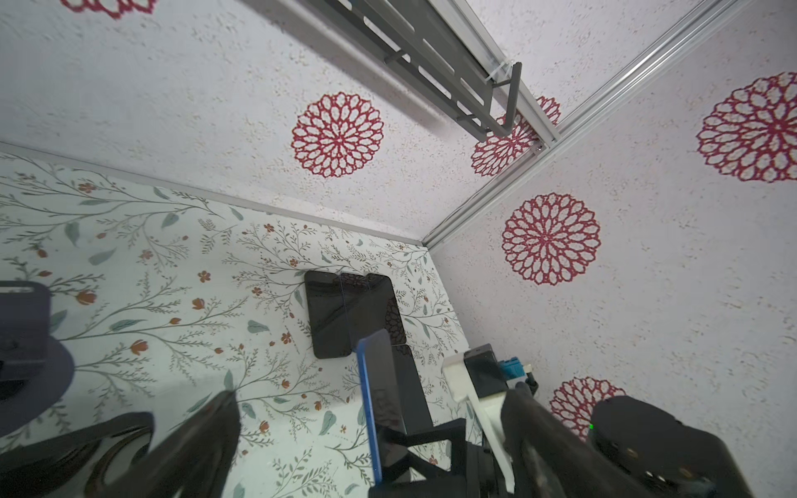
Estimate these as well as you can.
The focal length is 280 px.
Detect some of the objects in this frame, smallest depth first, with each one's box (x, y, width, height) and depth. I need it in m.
gray metal rack: [307, 0, 215, 142]; 0.302 m
black smartphone: [391, 344, 42, 90]; 0.481 m

